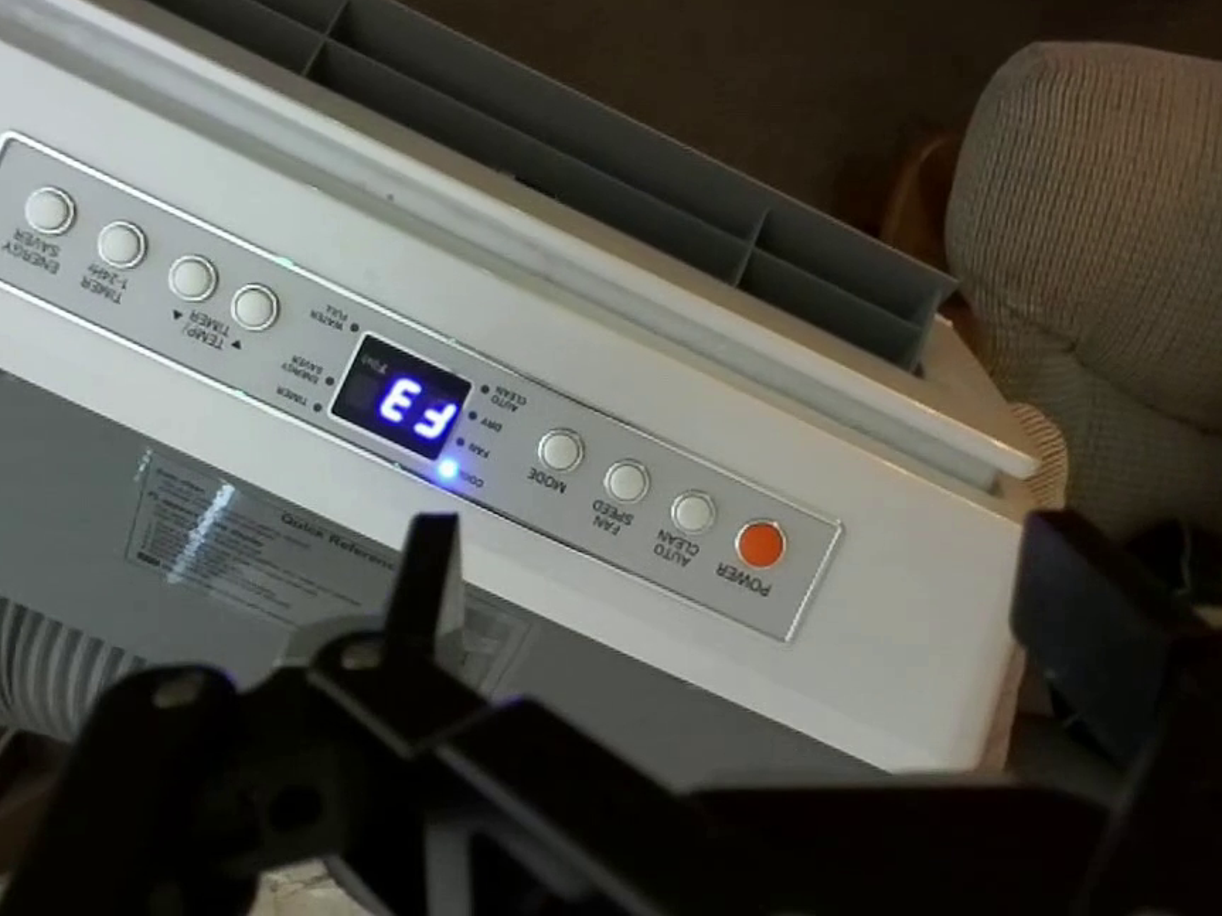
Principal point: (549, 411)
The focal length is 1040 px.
Q: Express the location of the orange power button relative to the camera as a 3D vector in inches, with the axes being x right, y down, z forward.
A: (2.9, 1.7, 14.2)
Q: Tell me the x, y and z of the blue display as seen from the camera, in inches, with x right, y down, z forward.
A: (-2.0, -0.2, 13.9)
